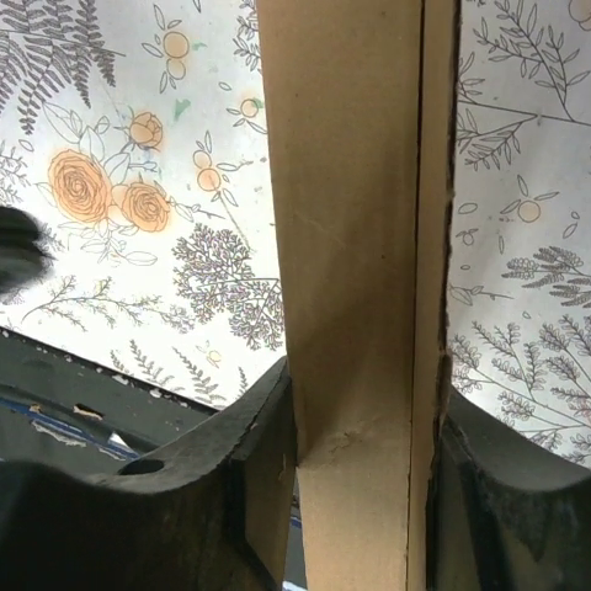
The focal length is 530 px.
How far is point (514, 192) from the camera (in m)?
0.225
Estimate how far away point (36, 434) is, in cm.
37.8
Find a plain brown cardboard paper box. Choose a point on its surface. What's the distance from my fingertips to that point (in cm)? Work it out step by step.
Where the fingertips would meet: at (354, 367), depth: about 14.9 cm
Plain brown cardboard paper box: at (357, 54), depth: about 9.1 cm
Forward = object depth - fingertip depth = 9.1 - 14.9 = -5.8 cm
Right of the fingertips: about 0.1 cm
Down from the fingertips: about -6.1 cm
Distance = sqrt(forward^2 + right^2 + down^2) = sqrt((-5.8)^2 + 0.1^2 + (-6.1)^2) = 8.4 cm
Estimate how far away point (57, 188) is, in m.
0.290
